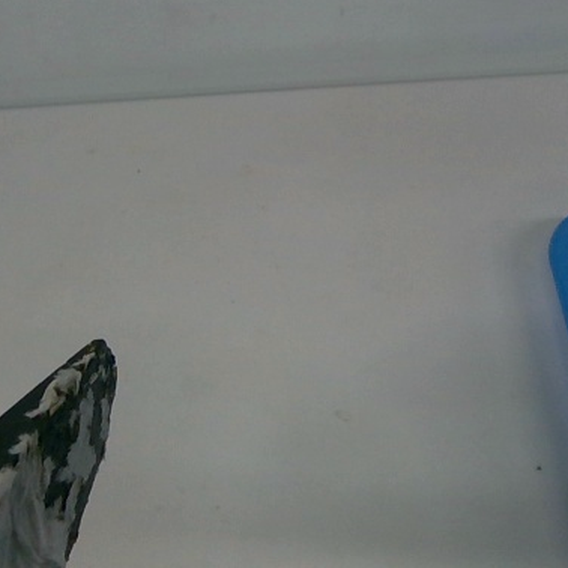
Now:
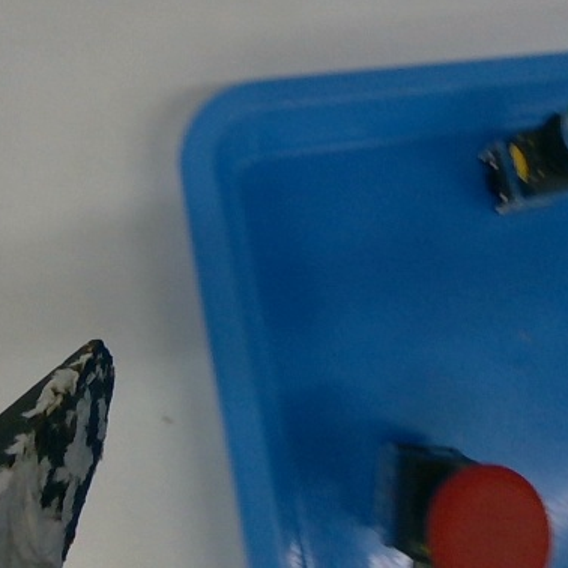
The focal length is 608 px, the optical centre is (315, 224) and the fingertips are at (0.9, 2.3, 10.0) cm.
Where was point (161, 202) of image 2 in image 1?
[531, 302]
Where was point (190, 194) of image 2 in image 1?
[560, 287]
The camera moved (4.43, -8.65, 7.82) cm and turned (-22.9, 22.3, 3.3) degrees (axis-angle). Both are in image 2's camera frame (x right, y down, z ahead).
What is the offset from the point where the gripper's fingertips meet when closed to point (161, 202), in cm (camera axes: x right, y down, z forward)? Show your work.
Same point in image 1: (531, 302)
Lens distortion: small
Corrected for the turn = (531, 302) rotated by (22.9, -22.3, -3.3) degrees = (283, 48)
Parallax in y = 48 - 202 = -154 px
Pixels from centre = 48 - 224 = -176 px
Depth = (focal length * move down - pixels from centre * move ahead) / parallax = (608 * (-8.65) - (-176) * 7.82) / (-154) = (-5259.2 - (-1376.32)) / (-154) = -3882.88 / (-154) = 25.2 cm
Right of the camera = (x - centre x) * depth / focal length = (161 - 315) * 25.2 / 608 = -6.4 cm
Down from the camera = (y - centre y) * depth / focal length = (202 - 224) * 25.2 / 608 = -0.9 cm
From the fingertips = (right, down, depth) - fingertips = (-6.4, -0.9, 25.2) - (0.9, 2.3, 10.0) = (-7.3, -3.2, 15.2) cm
Between the fingers? no
